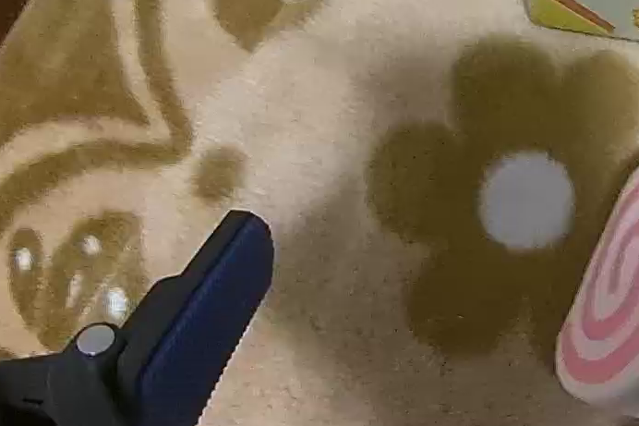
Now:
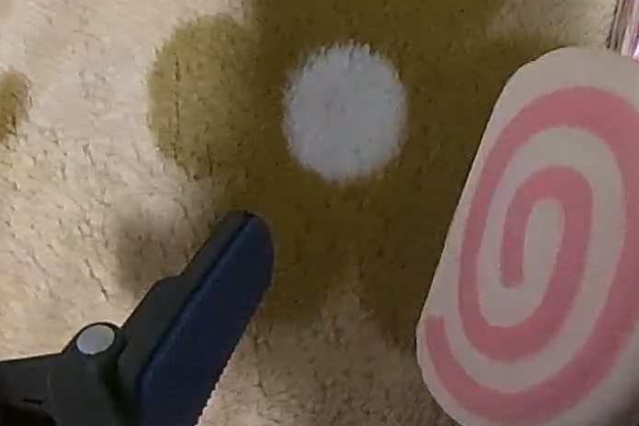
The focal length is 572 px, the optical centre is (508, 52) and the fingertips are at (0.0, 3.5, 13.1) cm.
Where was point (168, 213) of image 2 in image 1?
[383, 267]
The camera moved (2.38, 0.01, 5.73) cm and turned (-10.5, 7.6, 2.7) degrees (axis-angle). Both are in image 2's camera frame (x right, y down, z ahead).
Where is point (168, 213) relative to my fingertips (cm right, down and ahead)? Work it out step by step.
In image 1: (383, 267)
Lens distortion: too large to triangulate
Estimated depth ≈ 12.6 cm
Right of the camera ≈ -8.9 cm
Down from the camera ≈ 4.2 cm
From the fingertips = (right, down, depth) − fingertips = (-8.9, 4.2, 12.6) − (0.0, 3.5, 13.1) = (-8.9, 0.7, -0.5) cm
Between the fingers? no
